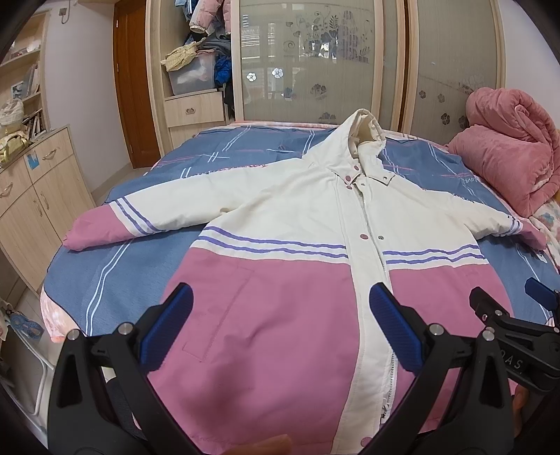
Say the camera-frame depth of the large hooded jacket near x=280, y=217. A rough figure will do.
Close to 15 in.

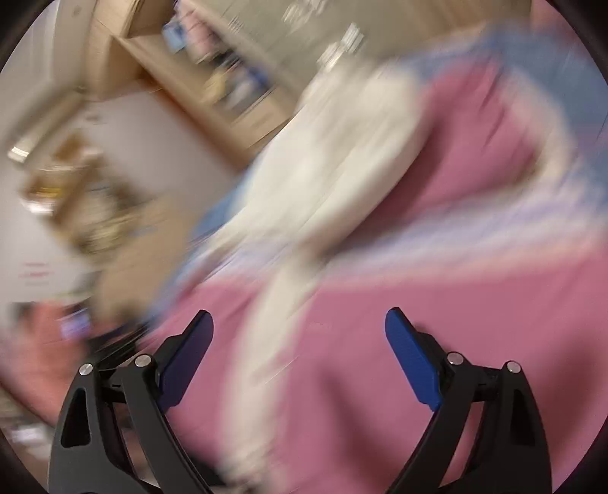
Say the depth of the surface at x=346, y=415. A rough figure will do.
Close to 4 in.

